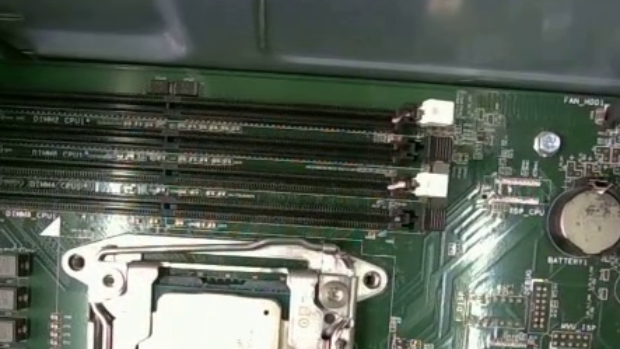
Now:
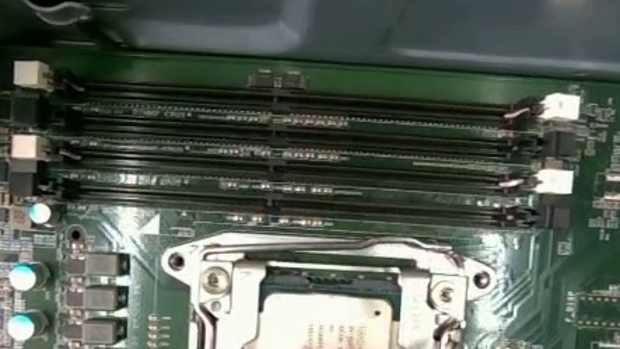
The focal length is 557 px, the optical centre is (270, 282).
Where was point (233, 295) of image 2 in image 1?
[127, 295]
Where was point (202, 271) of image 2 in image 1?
[99, 271]
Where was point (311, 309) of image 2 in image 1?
[203, 308]
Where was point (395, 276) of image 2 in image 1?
[285, 277]
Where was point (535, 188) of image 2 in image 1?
[414, 191]
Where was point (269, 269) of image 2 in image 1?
[163, 270]
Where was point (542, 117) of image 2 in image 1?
[420, 122]
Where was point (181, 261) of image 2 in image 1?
[81, 262]
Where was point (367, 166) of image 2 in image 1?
[259, 169]
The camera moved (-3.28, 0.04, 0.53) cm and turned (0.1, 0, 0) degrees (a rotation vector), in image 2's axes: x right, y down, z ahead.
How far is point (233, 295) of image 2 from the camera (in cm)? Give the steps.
Match in image 1: (127, 295)
Lens distortion: small
Without the rotation = (127, 295) rotated by (-0.1, 0, 0) degrees = (127, 296)
Disparity in x = 127 - 233 = -106 px
Pixels from centre = 127 - 270 = -143 px
Depth = (focal length * move right - pixels from centre * move ahead) / disparity = (557 * (-3.28) - (-143) * 0.53) / (-106) = (-1826.96 - (-75.79)) / (-106) = -1751.17 / (-106) = 16.5 cm
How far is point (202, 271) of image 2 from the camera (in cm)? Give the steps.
Match in image 1: (99, 271)
Lens distortion: small
Without the rotation = (99, 271) rotated by (-0.1, 0, 0) degrees = (99, 272)
Disparity in x = 99 - 202 = -103 px
Pixels from centre = 99 - 270 = -171 px
Depth = (focal length * move right - pixels from centre * move ahead) / disparity = (557 * (-3.28) - (-171) * 0.53) / (-103) = (-1826.96 - (-90.63)) / (-103) = -1736.33 / (-103) = 16.9 cm
